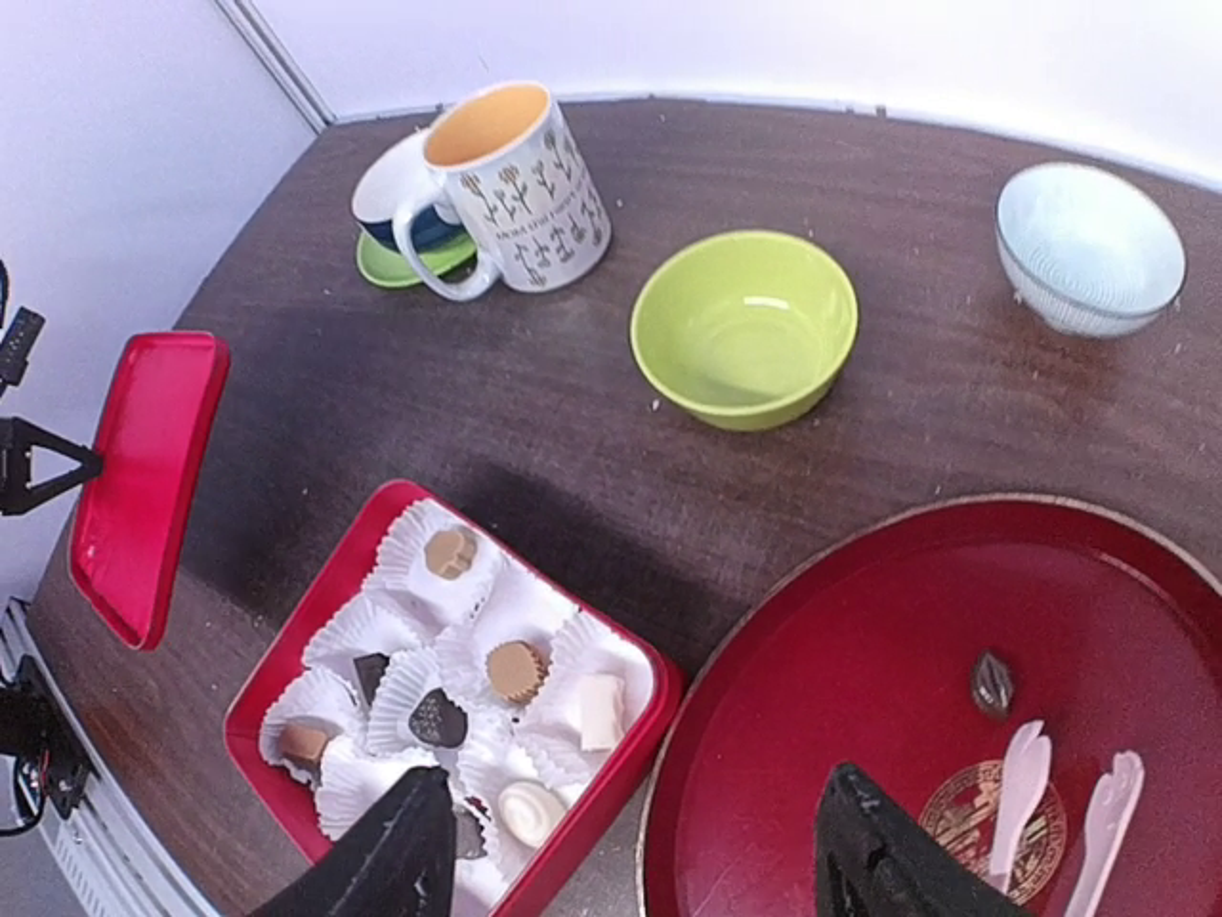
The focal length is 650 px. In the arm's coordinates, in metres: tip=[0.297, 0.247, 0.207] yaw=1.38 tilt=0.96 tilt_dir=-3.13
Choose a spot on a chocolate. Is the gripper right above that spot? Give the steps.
Chocolate: pixel (440, 721)
Spot straight below the gripper: (758, 787)
Gap right in the image ≈ -0.151 m
Gap up in the image ≈ 0.035 m
Image right, in the arm's axes = (cos(yaw), sin(yaw)) = (cos(1.38), sin(1.38)) = (0.190, 0.982)
Image up, in the arm's axes = (-sin(yaw), cos(yaw)) = (-0.982, 0.190)
Move = gap right × image right + gap up × image up = -0.151 × (0.190, 0.982) + 0.035 × (-0.982, 0.190) = (-0.063, -0.142) m
Target = tip + move = (0.297, 0.247) + (-0.063, -0.142) = (0.234, 0.105) m
Length of the move = √((-0.063)² + (-0.142)²) = 0.155 m
Lined up (within 0.02 m)? 0.155 ≥ 0.02, so no
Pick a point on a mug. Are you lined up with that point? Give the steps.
Mug: pixel (503, 161)
Spot straight below the gripper: (758, 787)
Gap right in the image ≈ -0.088 m
Gap up in the image ≈ 0.303 m
Image right, in the arm's axes = (cos(yaw), sin(yaw)) = (cos(1.38), sin(1.38)) = (0.190, 0.982)
Image up, in the arm's axes = (-sin(yaw), cos(yaw)) = (-0.982, 0.190)
Move = gap right × image right + gap up × image up = -0.088 × (0.190, 0.982) + 0.303 × (-0.982, 0.190) = (-0.314, -0.029) m
Target = tip + move = (0.297, 0.247) + (-0.314, -0.029) = (-0.017, 0.218) m
Length of the move = √((-0.314)² + (-0.029)²) = 0.315 m
Lined up (within 0.02 m)? 0.315 ≥ 0.02, so no
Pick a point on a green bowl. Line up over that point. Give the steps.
Green bowl: pixel (745, 323)
Spot straight below the gripper: (758, 787)
Gap right in the image ≈ 0.019 m, after correcting for the viewing angle (in raw pixels, the point is left of the landing spot)
Gap up in the image ≈ 0.239 m
Image right, in the arm's axes = (cos(yaw), sin(yaw)) = (cos(1.38), sin(1.38)) = (0.190, 0.982)
Image up, in the arm's axes = (-sin(yaw), cos(yaw)) = (-0.982, 0.190)
Move = gap right × image right + gap up × image up = 0.019 × (0.190, 0.982) + 0.239 × (-0.982, 0.190) = (-0.231, 0.064) m
Target = tip + move = (0.297, 0.247) + (-0.231, 0.064) = (0.066, 0.311) m
Length of the move = √((-0.231)² + 0.064²) = 0.240 m
Lined up before the move (within 0.02 m)? 0.240 ≥ 0.02, so no
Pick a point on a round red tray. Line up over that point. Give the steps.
Round red tray: pixel (850, 667)
Spot straight below the gripper: (758, 787)
Gap right in the image ≈ 0.045 m
Gap up in the image ≈ 0.050 m
Image right, in the arm's axes = (cos(yaw), sin(yaw)) = (cos(1.38), sin(1.38)) = (0.190, 0.982)
Image up, in the arm's axes = (-sin(yaw), cos(yaw)) = (-0.982, 0.190)
Move = gap right × image right + gap up × image up = 0.045 × (0.190, 0.982) + 0.050 × (-0.982, 0.190) = (-0.041, 0.054) m
Target = tip + move = (0.297, 0.247) + (-0.041, 0.054) = (0.256, 0.301) m
Length of the move = √((-0.041)² + 0.054²) = 0.068 m
Lined up before the move (within 0.02 m)? 0.068 ≥ 0.02, so no
